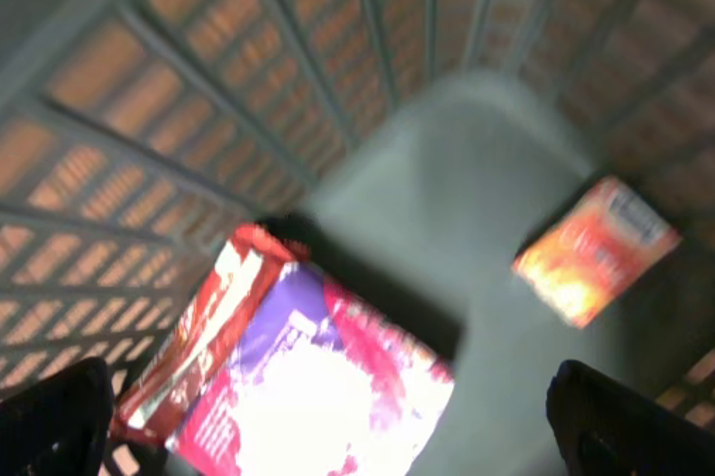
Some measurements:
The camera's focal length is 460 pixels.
the small orange packet @ (611, 238) grip opening	5.0 cm.
object length the small orange packet @ (611, 238)	7.8 cm.
the small orange packet @ (611, 238) observed depth	25.7 cm.
